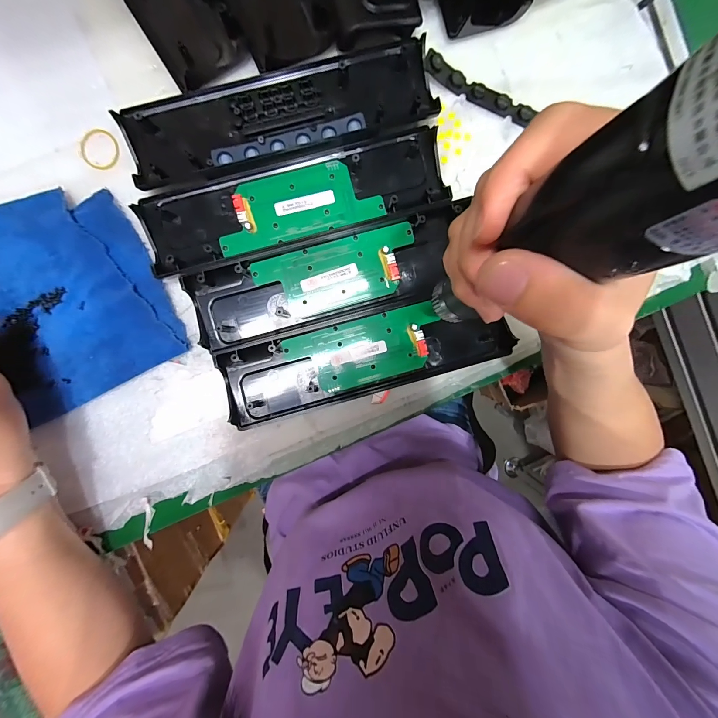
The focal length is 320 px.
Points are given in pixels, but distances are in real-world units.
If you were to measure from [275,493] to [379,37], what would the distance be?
0.49 meters

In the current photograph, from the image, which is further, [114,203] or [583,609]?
[114,203]

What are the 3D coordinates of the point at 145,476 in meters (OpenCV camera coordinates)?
(-0.184, 0.102, 0.277)

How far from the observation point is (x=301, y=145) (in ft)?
0.87

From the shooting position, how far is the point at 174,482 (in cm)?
28.8

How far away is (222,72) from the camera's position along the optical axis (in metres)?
0.26

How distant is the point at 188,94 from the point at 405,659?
1.394 feet

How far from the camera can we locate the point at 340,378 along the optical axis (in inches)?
10.80

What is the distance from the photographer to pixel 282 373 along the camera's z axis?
275 mm

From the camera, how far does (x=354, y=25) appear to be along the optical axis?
0.813 feet

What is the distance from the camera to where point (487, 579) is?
0.20 m

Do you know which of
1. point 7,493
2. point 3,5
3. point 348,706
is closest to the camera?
point 348,706

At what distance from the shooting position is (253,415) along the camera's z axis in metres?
0.27

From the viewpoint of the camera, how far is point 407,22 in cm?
25.2

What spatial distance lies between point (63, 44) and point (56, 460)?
33.7 centimetres

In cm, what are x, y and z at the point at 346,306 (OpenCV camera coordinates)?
(-1.1, -4.5, 27.4)

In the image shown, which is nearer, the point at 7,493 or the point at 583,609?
the point at 583,609

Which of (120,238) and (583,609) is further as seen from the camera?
(120,238)

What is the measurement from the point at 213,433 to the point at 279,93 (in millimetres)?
287

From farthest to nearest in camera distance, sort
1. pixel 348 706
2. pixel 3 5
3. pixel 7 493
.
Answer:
1. pixel 3 5
2. pixel 7 493
3. pixel 348 706

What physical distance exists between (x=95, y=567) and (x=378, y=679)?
0.779 ft

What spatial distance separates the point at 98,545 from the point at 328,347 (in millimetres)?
273

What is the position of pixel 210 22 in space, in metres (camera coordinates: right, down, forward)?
(-0.118, -0.267, 0.254)
